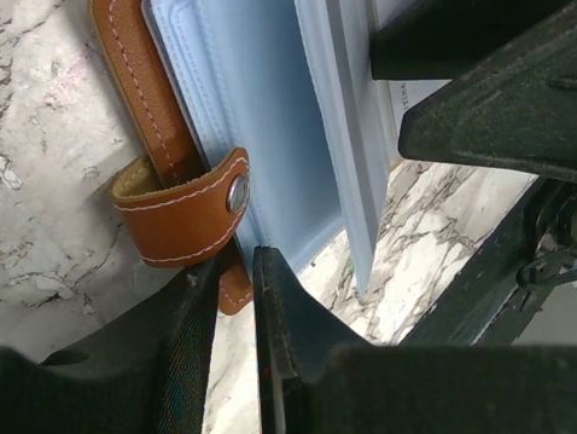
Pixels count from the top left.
The gap from the gripper tips to the wallet seen at (238, 19) is around 0.065 meters.
